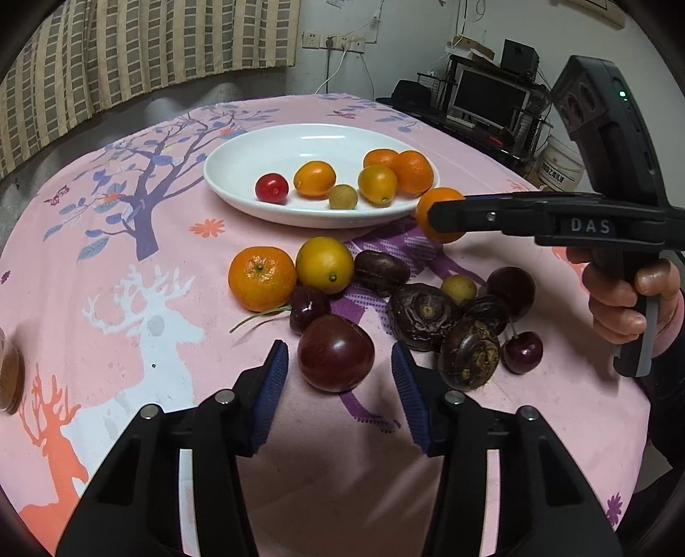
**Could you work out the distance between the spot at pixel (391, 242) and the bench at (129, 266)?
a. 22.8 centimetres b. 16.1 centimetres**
a. 22.8 centimetres

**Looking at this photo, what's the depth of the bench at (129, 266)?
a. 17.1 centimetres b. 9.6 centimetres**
a. 17.1 centimetres

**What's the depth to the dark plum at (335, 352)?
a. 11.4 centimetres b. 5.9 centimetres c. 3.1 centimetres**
a. 11.4 centimetres

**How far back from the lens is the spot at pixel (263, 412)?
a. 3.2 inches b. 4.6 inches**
a. 3.2 inches

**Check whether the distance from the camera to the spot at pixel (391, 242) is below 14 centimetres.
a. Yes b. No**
b. No

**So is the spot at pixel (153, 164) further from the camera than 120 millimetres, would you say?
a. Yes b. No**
a. Yes

